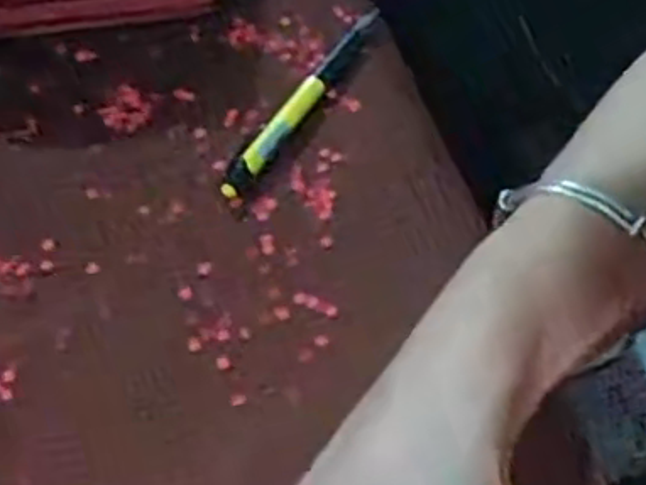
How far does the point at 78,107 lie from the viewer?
1.557 feet

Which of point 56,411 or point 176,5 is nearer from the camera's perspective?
point 56,411

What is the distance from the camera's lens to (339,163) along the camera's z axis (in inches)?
17.12

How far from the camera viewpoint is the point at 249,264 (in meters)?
0.408

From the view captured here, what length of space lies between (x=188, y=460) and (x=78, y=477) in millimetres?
40

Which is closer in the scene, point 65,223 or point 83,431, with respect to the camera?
point 83,431

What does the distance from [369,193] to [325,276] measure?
0.046m

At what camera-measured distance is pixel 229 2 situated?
0.501 meters

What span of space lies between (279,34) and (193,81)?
51 millimetres

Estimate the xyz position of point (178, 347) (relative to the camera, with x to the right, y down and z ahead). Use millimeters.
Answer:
(-57, 41, 388)

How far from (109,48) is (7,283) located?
0.142 m

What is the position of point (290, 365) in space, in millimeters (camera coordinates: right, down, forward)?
(-13, 48, 379)

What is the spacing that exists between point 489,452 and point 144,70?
0.325 metres

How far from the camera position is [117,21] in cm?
49.6

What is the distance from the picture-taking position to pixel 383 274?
0.399m

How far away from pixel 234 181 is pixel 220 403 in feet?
0.342

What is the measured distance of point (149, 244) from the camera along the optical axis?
0.419 metres

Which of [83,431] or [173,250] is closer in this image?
[83,431]

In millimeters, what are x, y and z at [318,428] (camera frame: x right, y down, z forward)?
(-1, 70, 366)

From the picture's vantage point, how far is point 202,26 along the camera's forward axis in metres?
0.490

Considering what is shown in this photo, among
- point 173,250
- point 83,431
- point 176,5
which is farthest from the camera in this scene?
point 176,5

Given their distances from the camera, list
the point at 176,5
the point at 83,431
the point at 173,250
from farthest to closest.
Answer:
the point at 176,5, the point at 173,250, the point at 83,431

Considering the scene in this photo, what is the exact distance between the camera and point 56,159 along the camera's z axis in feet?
1.486
